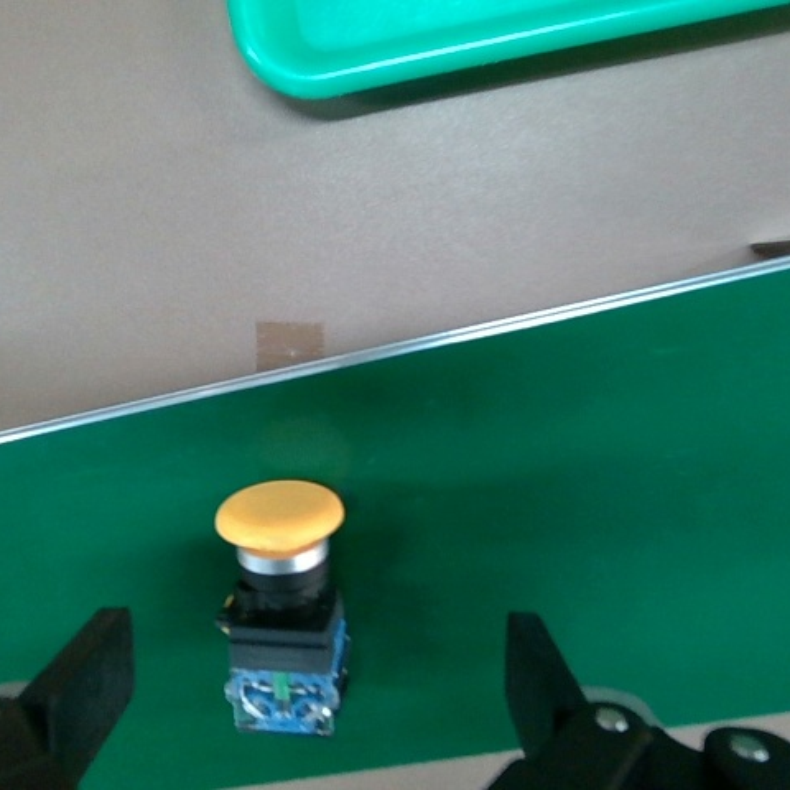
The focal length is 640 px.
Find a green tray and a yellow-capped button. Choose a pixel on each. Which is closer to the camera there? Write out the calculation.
Green tray: pixel (310, 48), depth ≈ 23.9 cm
Yellow-capped button: pixel (274, 519), depth ≈ 18.7 cm
Comparison: 18.7 < 23.9
Closer: yellow-capped button
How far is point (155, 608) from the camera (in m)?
0.222
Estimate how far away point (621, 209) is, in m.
0.250
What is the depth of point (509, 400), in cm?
19.7
